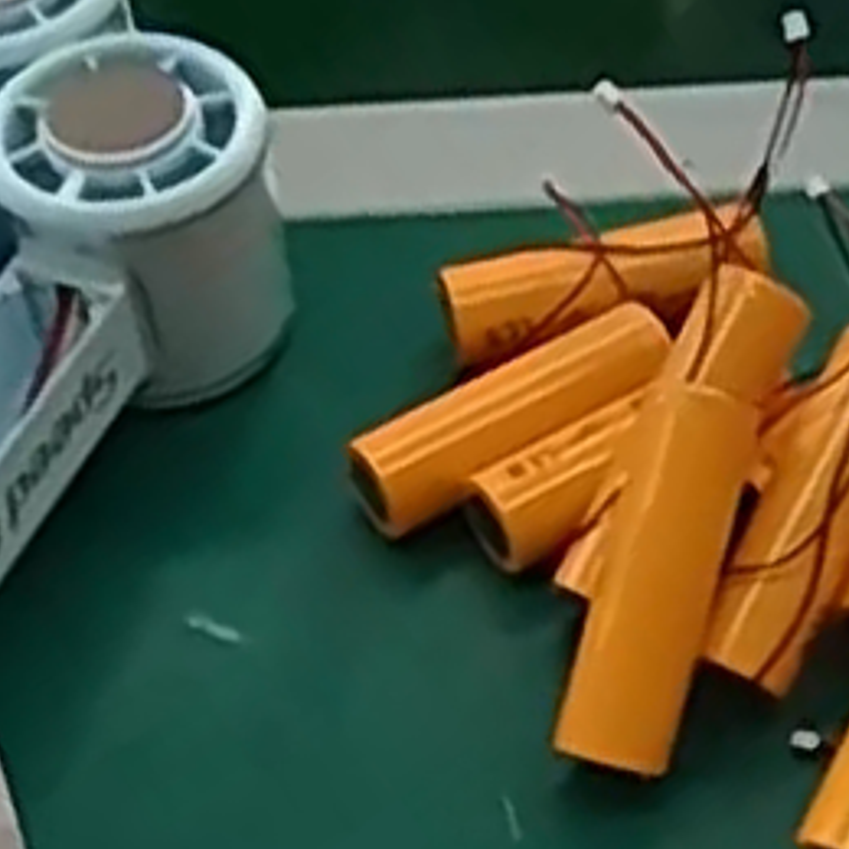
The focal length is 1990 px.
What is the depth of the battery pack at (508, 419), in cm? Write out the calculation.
Edges: (359, 498), (667, 338)
Real size ≈ 7.3 cm
Size in the image = √((667 − 359)² + (498 − 338)²) = 347 px
Depth = focal length × real size ÷ size in the image = 1990 × 7.3 ÷ 347 = 41.9 cm
